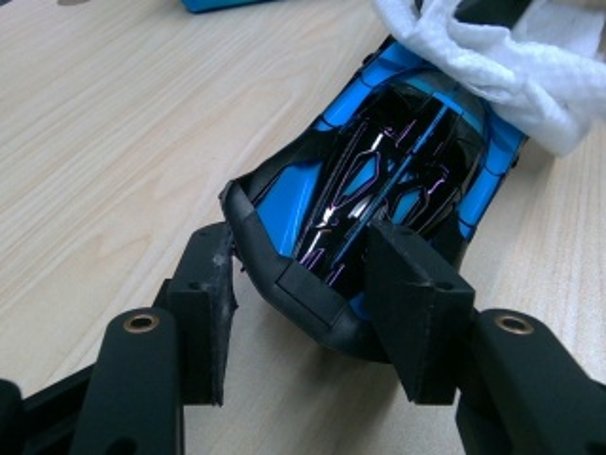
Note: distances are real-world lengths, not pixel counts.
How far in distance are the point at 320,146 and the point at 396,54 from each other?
0.181 ft

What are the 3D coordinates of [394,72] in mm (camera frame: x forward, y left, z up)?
(143, -31, 53)

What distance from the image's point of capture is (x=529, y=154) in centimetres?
18.4

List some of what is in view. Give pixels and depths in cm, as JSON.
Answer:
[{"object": "car", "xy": [379, 179], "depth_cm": 11.8}]

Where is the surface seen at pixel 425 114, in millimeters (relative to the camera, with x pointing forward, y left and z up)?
(133, -38, 36)

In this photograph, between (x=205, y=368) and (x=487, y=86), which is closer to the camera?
(x=205, y=368)

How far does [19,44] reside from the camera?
31.9 cm

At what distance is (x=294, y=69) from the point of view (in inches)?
9.77

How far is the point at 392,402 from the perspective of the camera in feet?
0.404

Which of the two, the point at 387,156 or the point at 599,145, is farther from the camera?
the point at 599,145

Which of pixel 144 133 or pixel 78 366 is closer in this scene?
pixel 78 366

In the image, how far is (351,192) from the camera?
114 mm

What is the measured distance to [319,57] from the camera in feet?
0.833

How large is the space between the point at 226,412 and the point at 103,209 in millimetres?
114

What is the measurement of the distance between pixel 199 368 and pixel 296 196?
0.174 ft

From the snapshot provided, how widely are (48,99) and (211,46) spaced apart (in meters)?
0.114

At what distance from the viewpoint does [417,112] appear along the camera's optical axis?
13.4 centimetres

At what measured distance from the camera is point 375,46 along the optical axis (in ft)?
0.836
